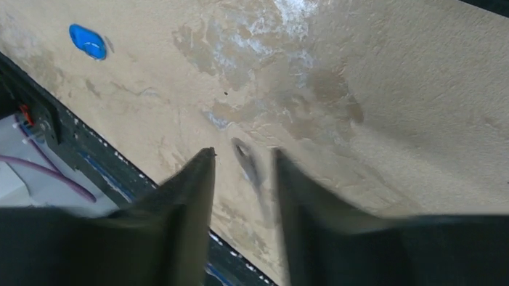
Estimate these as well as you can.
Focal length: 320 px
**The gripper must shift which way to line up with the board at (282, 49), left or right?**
right

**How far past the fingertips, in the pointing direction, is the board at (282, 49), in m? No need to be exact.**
0.05

